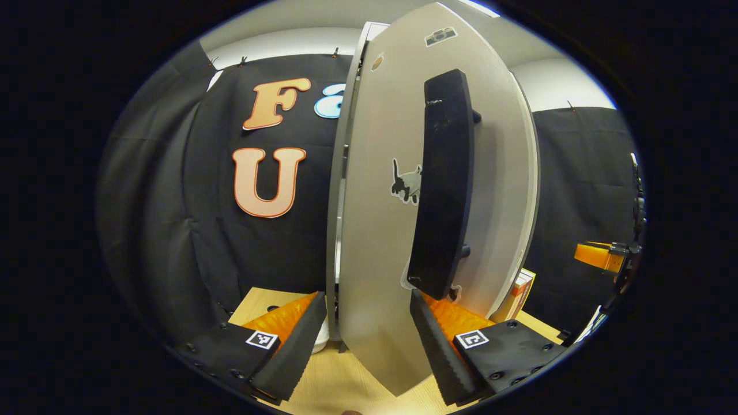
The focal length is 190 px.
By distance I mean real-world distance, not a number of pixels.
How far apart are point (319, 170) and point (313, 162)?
0.159 ft

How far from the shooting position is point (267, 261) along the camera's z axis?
726 mm

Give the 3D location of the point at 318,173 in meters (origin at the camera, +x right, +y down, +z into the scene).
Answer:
(-0.199, -0.170, 0.711)

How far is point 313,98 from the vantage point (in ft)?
2.16

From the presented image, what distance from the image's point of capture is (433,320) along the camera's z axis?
0.289 feet

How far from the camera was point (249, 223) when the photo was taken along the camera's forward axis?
2.245 feet

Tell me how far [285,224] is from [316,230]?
0.14m

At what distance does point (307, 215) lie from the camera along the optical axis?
0.74 metres

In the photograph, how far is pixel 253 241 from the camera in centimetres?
69.9

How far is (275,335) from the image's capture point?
6.7cm

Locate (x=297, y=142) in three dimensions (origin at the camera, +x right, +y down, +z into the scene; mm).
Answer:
(-286, -314, 668)

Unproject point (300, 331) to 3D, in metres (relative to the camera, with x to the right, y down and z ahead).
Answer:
(-0.038, 0.078, 0.078)

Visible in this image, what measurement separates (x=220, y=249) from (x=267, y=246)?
27.1 cm

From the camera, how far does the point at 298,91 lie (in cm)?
64.3

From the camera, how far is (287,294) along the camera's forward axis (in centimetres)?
73.7

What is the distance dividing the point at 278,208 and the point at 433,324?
0.74 m

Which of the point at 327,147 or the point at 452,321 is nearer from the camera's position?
the point at 452,321

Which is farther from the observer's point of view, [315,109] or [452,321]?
[315,109]

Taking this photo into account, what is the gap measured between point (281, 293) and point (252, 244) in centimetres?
29.7

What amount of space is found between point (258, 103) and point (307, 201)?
59.5cm

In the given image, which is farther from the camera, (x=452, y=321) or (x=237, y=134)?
(x=237, y=134)
